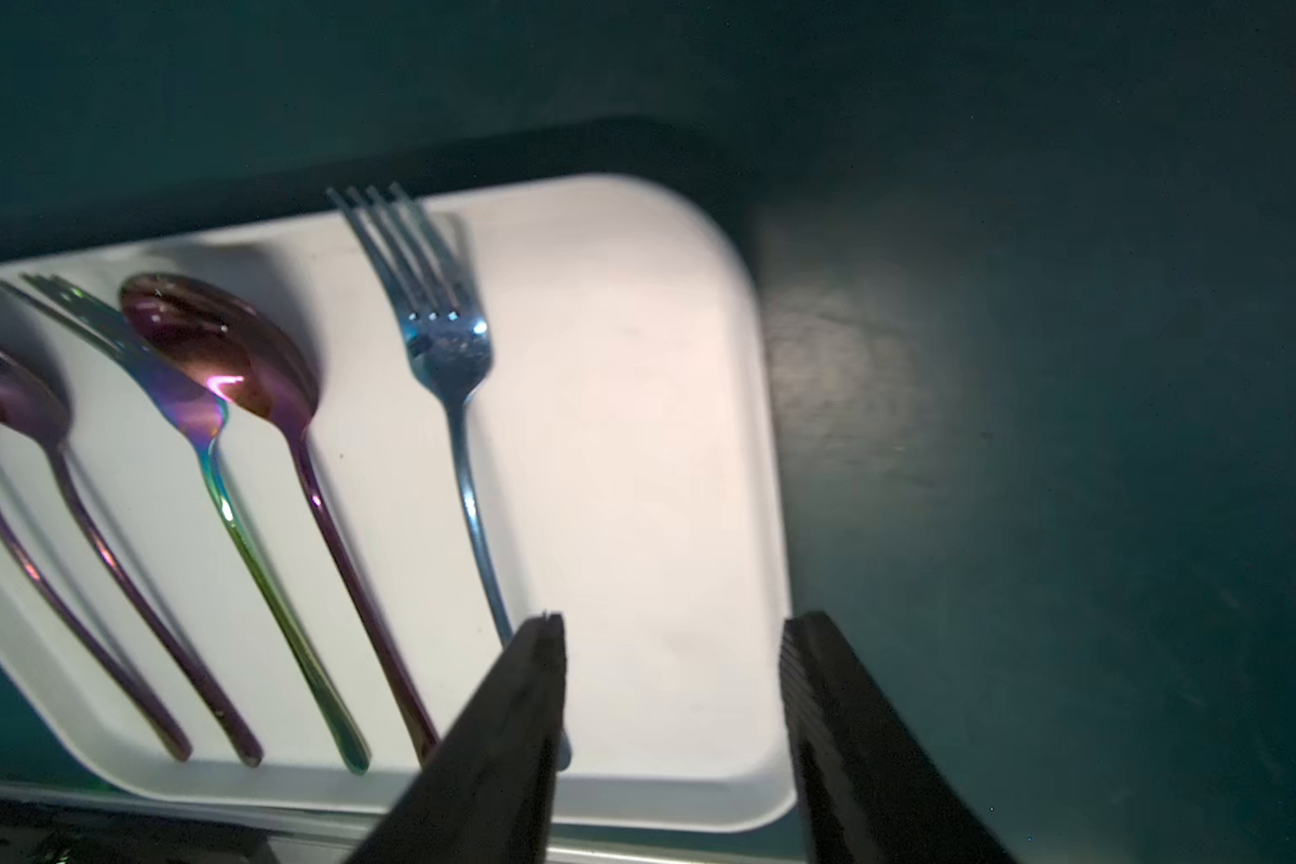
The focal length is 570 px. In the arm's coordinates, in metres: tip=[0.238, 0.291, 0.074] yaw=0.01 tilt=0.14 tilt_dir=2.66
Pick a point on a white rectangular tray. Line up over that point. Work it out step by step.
White rectangular tray: at (620, 410)
Where the gripper would land: (710, 450)
Offset right in the picture ≈ -0.025 m
Offset up in the picture ≈ 0.010 m
Picture right, in the arm's axes = (cos(yaw), sin(yaw)) = (cos(0.01), sin(0.01)) = (1.000, 0.010)
Picture up, in the arm's axes = (-sin(yaw), cos(yaw)) = (-0.010, 1.000)
Move = offset right × picture right + offset up × picture up = -0.025 × (1.000, 0.010) + 0.010 × (-0.010, 1.000) = (-0.025, 0.010) m
Target = tip + move = (0.238, 0.291) + (-0.025, 0.010) = (0.213, 0.301) m
Length of the move = √((-0.025)² + 0.010²) = 0.027 m
Lined up before the move (within 0.02 m)? 0.027 ≥ 0.02, so no
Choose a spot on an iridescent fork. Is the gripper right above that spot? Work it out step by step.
Iridescent fork: at (96, 322)
Where the gripper would land: (710, 450)
Offset right in the picture ≈ -0.173 m
Offset up in the picture ≈ 0.028 m
Picture right, in the arm's axes = (cos(yaw), sin(yaw)) = (cos(0.01), sin(0.01)) = (1.000, 0.010)
Picture up, in the arm's axes = (-sin(yaw), cos(yaw)) = (-0.010, 1.000)
Move = offset right × picture right + offset up × picture up = -0.173 × (1.000, 0.010) + 0.028 × (-0.010, 1.000) = (-0.173, 0.026) m
Target = tip + move = (0.238, 0.291) + (-0.173, 0.026) = (0.065, 0.317) m
Length of the move = √((-0.173)² + 0.026²) = 0.175 m
Lined up (within 0.02 m)? 0.175 ≥ 0.02, so no
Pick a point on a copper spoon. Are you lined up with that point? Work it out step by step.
Copper spoon: at (197, 322)
Where the gripper would land: (710, 450)
Offset right in the picture ≈ -0.126 m
Offset up in the picture ≈ 0.035 m
Picture right, in the arm's axes = (cos(yaw), sin(yaw)) = (cos(0.01), sin(0.01)) = (1.000, 0.010)
Picture up, in the arm's axes = (-sin(yaw), cos(yaw)) = (-0.010, 1.000)
Move = offset right × picture right + offset up × picture up = -0.126 × (1.000, 0.010) + 0.035 × (-0.010, 1.000) = (-0.126, 0.034) m
Target = tip + move = (0.238, 0.291) + (-0.126, 0.034) = (0.112, 0.325) m
Length of the move = √((-0.126)² + 0.034²) = 0.131 m
Lined up (within 0.02 m)? 0.131 ≥ 0.02, so no
